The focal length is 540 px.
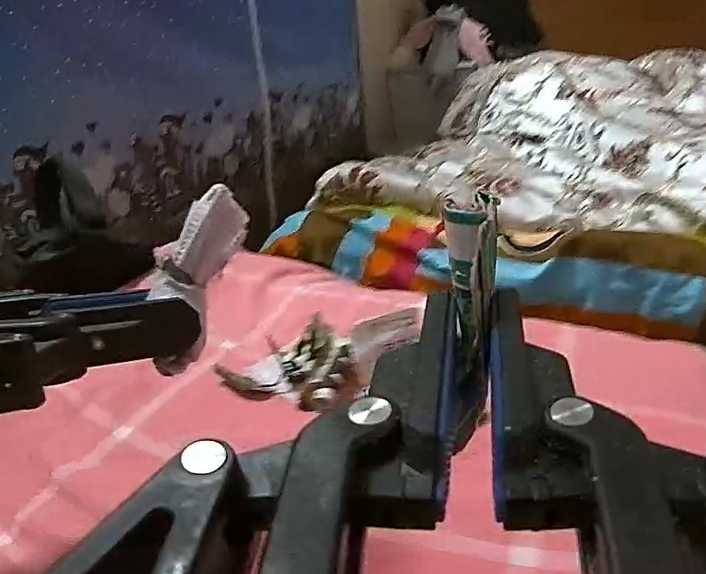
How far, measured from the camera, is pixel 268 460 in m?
0.080

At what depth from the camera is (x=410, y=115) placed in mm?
2251

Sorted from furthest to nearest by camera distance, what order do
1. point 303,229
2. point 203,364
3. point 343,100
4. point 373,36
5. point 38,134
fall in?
point 373,36 > point 343,100 > point 38,134 > point 303,229 > point 203,364

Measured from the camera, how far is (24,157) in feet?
2.815

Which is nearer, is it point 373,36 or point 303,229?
point 303,229

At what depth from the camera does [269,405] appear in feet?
0.943

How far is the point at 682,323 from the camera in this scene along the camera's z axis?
21.56 inches

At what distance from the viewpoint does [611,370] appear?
278 mm

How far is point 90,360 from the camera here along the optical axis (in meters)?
0.157

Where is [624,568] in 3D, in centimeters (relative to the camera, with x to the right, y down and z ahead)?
(2.8, 3.4, 4.9)

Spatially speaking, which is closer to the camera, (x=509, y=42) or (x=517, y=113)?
(x=517, y=113)

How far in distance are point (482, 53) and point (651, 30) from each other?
833mm

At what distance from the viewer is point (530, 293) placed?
635mm

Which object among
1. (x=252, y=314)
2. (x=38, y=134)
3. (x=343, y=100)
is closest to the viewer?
(x=252, y=314)

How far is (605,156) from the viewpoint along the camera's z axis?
2.977 ft

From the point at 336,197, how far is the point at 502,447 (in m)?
0.871

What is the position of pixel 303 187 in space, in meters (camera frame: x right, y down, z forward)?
(-0.157, -0.301, 1.627)

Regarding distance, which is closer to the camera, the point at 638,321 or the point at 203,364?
the point at 203,364

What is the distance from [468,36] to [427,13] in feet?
1.199

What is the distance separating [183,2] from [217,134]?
0.336 meters

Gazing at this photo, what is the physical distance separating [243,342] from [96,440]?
0.129 m

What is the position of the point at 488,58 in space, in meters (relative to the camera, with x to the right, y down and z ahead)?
(0.558, -0.963, 2.057)

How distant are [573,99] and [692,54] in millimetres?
638
